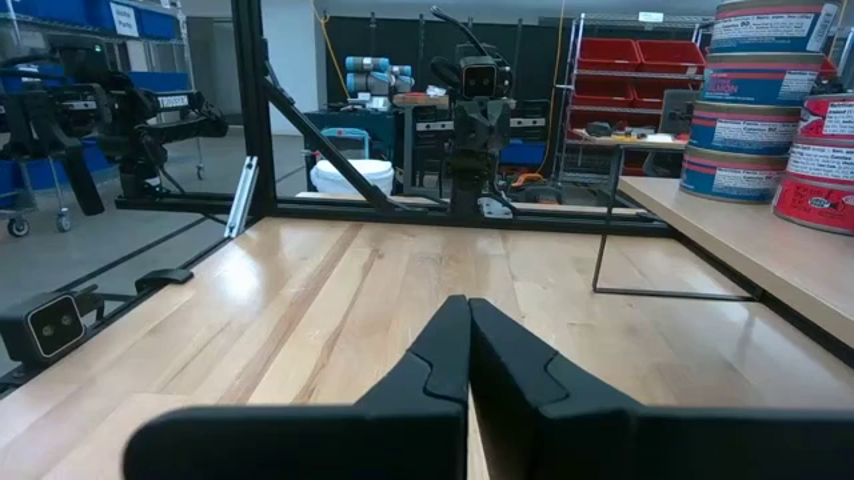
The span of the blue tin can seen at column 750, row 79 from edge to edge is 4.1cm.
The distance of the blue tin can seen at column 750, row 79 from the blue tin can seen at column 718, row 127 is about 4.3cm.
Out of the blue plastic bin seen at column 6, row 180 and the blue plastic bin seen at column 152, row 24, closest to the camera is the blue plastic bin seen at column 6, row 180.
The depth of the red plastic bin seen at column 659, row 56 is 369.8cm.
